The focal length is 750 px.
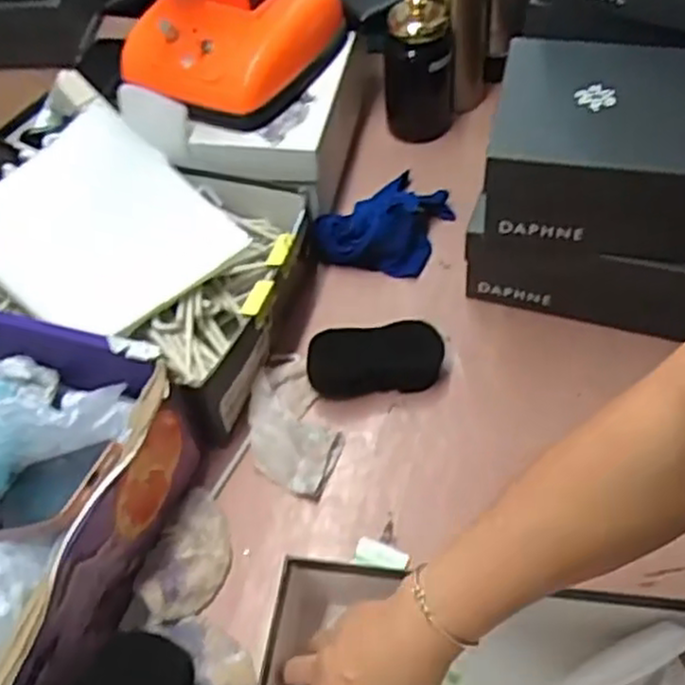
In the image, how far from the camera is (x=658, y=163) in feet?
1.933

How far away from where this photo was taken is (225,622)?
1.941 ft

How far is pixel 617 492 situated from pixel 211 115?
57.1cm

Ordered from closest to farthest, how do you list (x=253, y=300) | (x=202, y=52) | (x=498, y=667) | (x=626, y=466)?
(x=626, y=466), (x=498, y=667), (x=253, y=300), (x=202, y=52)

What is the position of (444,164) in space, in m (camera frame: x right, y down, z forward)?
(0.126, -0.215, 0.920)

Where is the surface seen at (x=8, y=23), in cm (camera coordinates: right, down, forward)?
(-43.4, -41.4, 102.9)

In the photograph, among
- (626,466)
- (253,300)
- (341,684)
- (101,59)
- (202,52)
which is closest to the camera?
(626,466)

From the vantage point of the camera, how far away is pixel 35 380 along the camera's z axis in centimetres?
60.5

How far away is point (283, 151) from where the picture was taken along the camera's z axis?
76.3 cm

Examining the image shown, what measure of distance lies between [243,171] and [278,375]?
0.219 metres

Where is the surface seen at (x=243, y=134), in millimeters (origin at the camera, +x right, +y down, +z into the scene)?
(-97, -206, 770)

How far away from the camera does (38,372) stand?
60.5 centimetres

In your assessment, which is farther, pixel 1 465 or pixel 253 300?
pixel 253 300

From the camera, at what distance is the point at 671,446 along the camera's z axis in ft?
1.163

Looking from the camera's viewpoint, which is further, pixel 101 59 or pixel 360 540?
pixel 101 59

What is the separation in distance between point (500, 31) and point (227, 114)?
36.5 cm

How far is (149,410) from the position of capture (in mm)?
549

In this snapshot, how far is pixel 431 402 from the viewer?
69.9 cm

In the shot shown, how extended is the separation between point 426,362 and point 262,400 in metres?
0.155

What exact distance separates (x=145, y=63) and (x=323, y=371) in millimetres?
359

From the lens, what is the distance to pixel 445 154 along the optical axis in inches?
36.19

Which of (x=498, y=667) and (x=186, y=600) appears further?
(x=186, y=600)

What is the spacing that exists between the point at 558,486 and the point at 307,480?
302 mm
